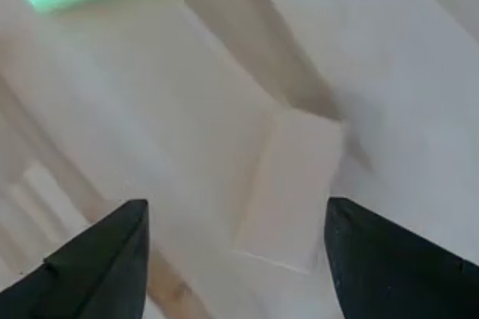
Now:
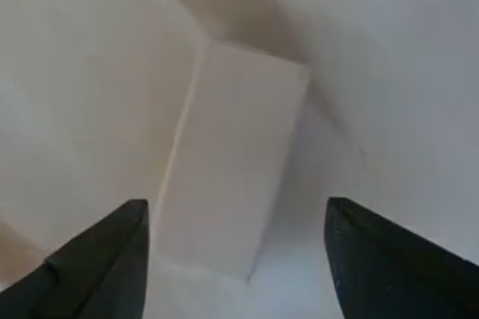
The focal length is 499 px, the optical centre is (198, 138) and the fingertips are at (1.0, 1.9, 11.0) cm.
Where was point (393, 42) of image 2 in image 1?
[405, 111]
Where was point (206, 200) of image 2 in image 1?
[275, 215]
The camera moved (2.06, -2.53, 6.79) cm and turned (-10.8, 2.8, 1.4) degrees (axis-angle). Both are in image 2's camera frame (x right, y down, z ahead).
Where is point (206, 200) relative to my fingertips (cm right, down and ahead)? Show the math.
In image 1: (275, 215)
Lens distortion: small
Corrected for the turn = (275, 215) rotated by (10.8, -2.8, -1.4) degrees = (250, 119)
Parallax in y = 119 - 200 = -81 px
Pixels from centre = 119 - 138 = -19 px
Depth = (focal length × move down - pixels from centre × move ahead) / parallax = (499 × (-2.53) - (-19) × 6.79) / (-81) = (-1262.47 - (-129.01)) / (-81) = -1133.46 / (-81) = 14.0 cm
Right of the camera = (x - centre x) × depth / focal length = (206 - 198) × 14.0 / 499 = 0.2 cm
Down from the camera = (y - centre y) × depth / focal length = (200 - 138) × 14.0 / 499 = 1.7 cm
From the fingertips = (right, down, depth) - fingertips = (0.2, 1.7, 14.0) - (1.0, 1.9, 11.0) = (-0.8, -0.2, 3.0) cm
If I closed now, would that point be between the fingertips? no
